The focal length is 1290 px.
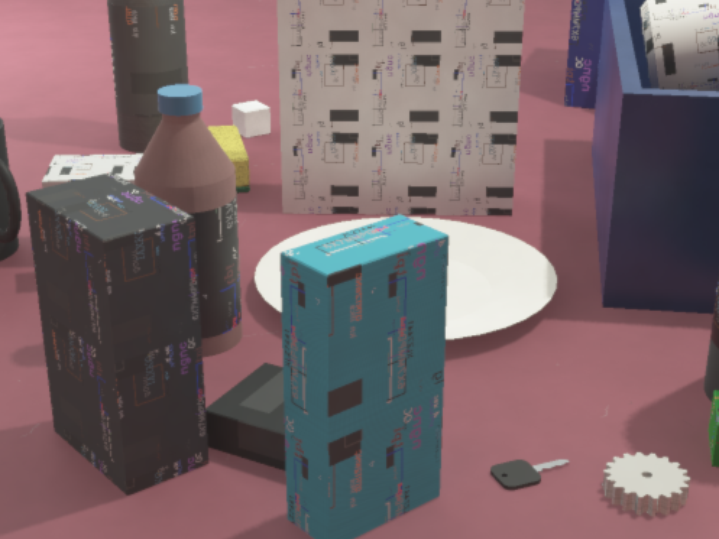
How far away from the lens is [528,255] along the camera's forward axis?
1.052 m

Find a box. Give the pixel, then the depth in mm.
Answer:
[120, 328], 717 mm

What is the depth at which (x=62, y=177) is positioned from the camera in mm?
1045

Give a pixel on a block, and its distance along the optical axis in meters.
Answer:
(252,119), 1.371 meters

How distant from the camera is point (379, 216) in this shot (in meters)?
1.172

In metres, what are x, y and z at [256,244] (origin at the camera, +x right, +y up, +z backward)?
(-0.088, 0.021, -1.110)

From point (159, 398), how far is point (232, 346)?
0.610ft

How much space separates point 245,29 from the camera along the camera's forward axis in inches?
71.55

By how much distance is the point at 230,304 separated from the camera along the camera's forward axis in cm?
92.0

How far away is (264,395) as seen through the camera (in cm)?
81.5

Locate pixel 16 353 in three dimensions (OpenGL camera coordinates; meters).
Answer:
(-0.247, -0.060, -0.926)

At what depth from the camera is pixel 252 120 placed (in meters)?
1.371

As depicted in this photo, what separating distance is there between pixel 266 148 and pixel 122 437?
64.7 centimetres

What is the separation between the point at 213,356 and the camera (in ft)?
3.026
